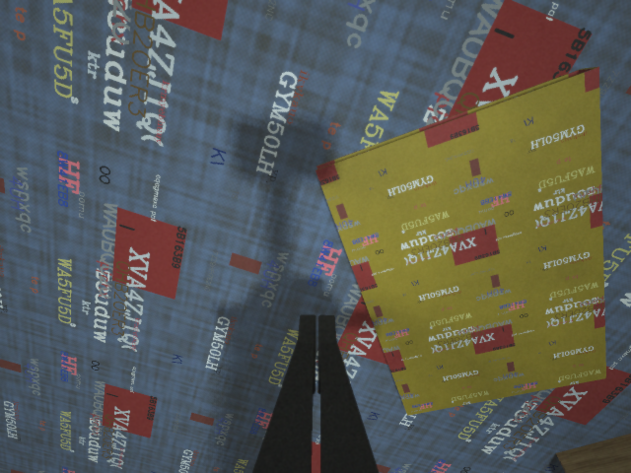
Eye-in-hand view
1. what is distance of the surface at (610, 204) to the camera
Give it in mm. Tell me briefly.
Roughly 168 mm.
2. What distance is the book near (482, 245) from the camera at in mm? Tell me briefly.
170 mm, roughly.
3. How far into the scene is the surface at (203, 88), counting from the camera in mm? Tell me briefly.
Estimated at 157 mm.
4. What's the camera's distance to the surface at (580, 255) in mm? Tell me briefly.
169 mm, roughly.
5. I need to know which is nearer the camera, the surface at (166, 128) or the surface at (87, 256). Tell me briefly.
the surface at (166, 128)
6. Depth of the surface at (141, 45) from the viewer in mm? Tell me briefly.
Somewhere near 151 mm.
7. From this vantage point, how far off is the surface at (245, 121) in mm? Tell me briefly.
I'd say 163 mm.
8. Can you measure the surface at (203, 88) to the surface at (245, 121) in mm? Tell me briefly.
Somewhere around 25 mm.
